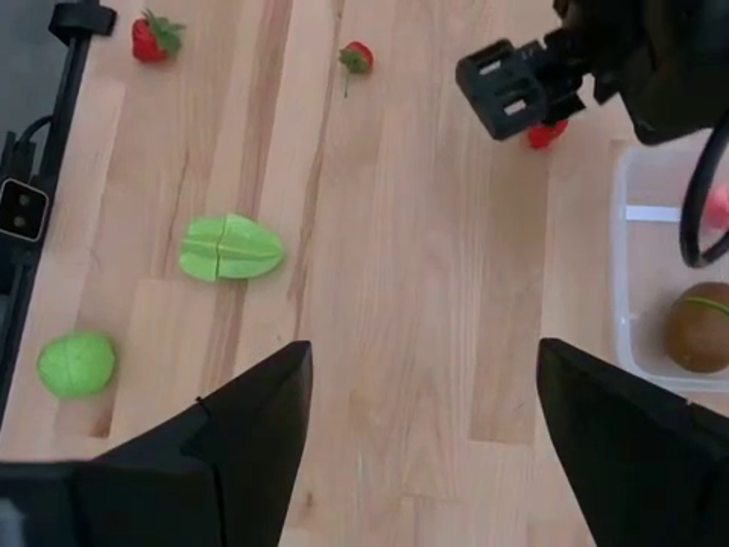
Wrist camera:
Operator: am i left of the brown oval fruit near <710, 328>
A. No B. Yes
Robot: B
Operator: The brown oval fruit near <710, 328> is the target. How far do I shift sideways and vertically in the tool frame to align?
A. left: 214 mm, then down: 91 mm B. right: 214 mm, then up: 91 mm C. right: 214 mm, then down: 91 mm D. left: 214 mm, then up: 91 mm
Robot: C
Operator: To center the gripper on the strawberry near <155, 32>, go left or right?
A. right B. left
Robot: B
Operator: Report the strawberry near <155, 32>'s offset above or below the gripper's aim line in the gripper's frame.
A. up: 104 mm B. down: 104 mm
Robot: A
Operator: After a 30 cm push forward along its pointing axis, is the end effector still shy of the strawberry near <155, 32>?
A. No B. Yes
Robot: B
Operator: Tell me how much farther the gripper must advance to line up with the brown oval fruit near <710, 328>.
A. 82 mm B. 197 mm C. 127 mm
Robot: B
